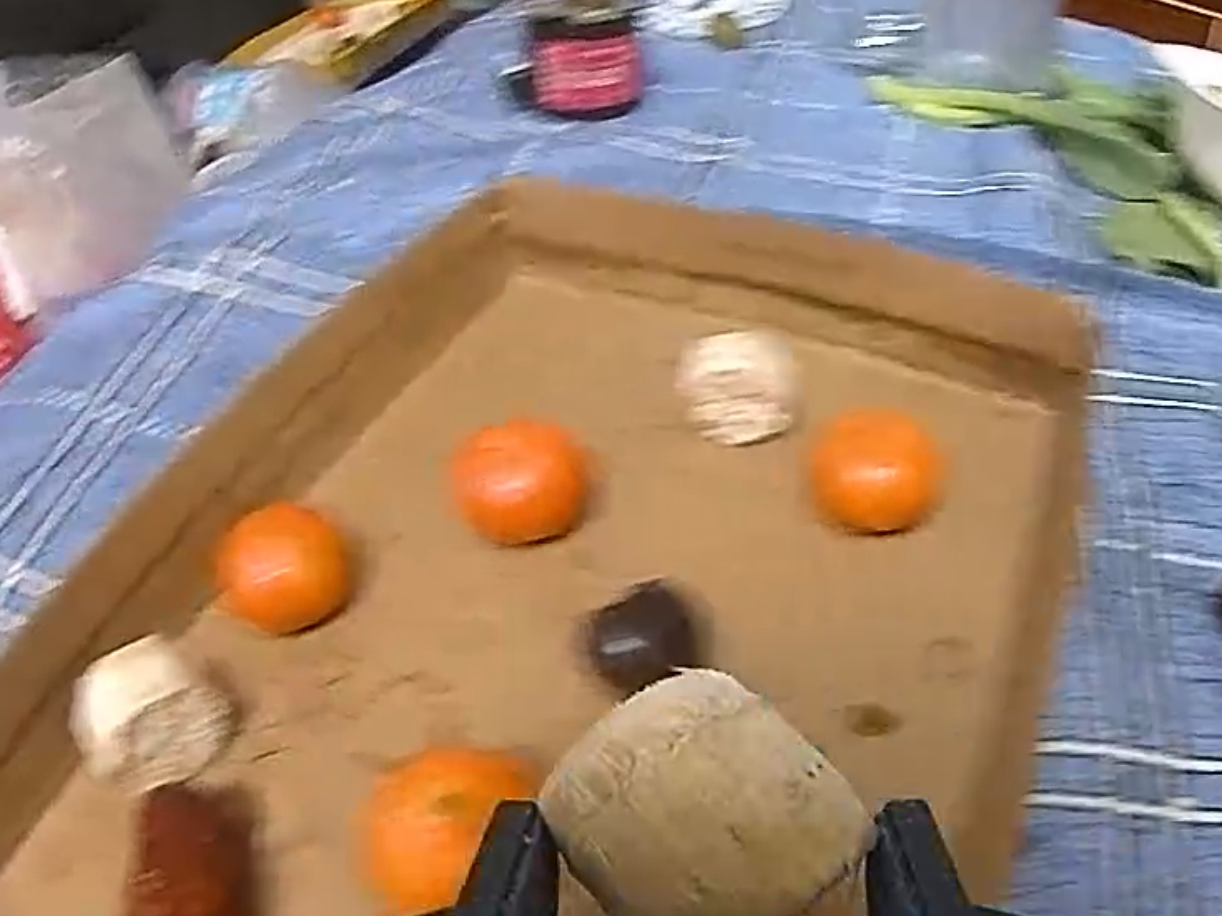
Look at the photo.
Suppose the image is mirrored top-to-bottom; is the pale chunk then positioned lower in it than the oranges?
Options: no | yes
no
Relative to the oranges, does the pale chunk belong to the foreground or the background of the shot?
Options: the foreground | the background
the foreground
